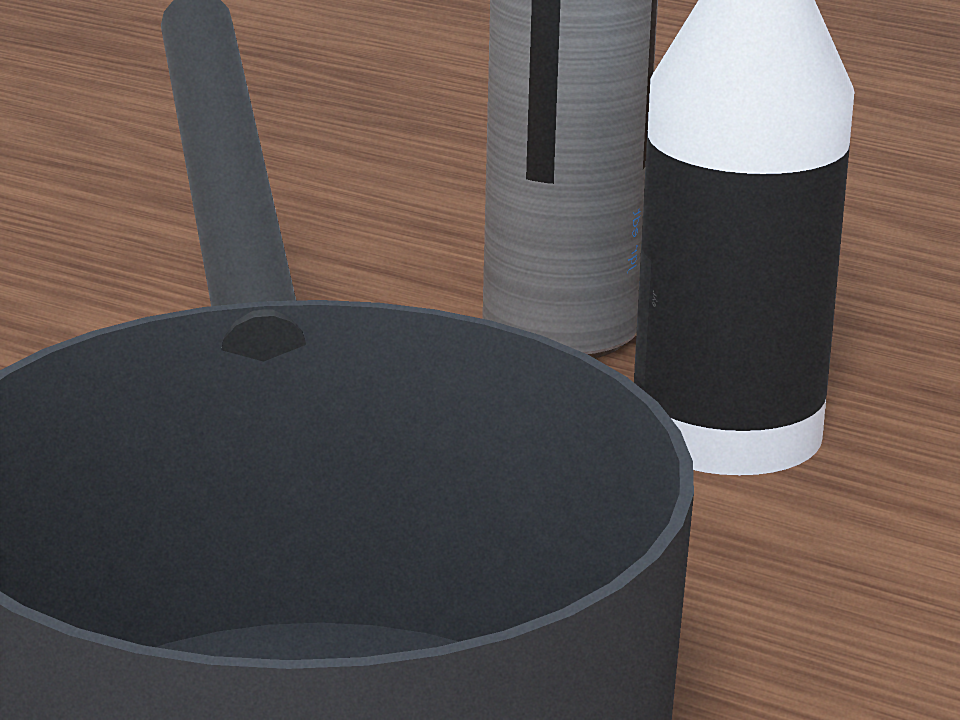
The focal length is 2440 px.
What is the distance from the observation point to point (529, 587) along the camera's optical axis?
0.620 m

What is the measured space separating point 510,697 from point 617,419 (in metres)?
0.116

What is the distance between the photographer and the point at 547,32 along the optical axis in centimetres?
75.4

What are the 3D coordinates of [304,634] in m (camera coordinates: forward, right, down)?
(0.641, -0.046, 0.072)

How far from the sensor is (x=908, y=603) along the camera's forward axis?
670mm

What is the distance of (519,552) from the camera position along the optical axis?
619 millimetres

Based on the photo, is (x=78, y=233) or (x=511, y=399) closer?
(x=511, y=399)

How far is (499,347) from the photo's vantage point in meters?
0.601

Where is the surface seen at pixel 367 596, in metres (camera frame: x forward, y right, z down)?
(0.643, -0.030, 0.062)

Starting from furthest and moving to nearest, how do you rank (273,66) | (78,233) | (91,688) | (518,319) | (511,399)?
(273,66), (78,233), (518,319), (511,399), (91,688)

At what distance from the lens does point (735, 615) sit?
662 mm

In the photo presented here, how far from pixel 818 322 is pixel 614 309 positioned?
0.093 m

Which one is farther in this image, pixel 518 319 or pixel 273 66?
pixel 273 66

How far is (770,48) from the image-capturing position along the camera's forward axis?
0.688m

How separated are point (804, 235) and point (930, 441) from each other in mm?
93

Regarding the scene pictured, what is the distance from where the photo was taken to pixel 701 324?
2.353 ft

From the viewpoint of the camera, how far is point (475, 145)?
986 millimetres

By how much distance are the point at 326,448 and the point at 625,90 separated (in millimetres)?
196

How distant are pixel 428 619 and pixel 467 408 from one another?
0.064m

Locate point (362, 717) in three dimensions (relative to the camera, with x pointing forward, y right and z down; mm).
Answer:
(466, -22, 68)

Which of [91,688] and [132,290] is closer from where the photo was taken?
[91,688]

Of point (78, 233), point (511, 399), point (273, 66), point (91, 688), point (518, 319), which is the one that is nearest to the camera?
point (91, 688)

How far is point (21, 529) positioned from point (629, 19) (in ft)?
0.895
